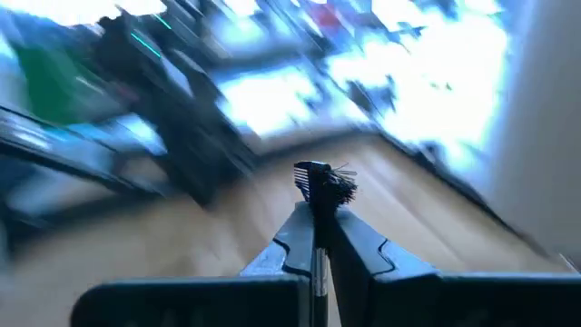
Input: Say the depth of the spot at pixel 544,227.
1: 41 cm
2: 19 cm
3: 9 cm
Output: 1
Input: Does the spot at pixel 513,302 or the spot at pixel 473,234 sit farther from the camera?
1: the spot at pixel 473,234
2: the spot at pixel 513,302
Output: 1
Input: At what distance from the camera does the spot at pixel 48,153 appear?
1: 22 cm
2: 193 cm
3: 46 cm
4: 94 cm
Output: 3
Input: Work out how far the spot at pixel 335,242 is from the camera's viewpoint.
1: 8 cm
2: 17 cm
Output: 1
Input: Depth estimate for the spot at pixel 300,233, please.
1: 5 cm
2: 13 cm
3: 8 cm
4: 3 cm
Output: 3
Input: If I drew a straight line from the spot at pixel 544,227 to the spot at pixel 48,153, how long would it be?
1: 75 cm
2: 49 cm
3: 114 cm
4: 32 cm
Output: 1
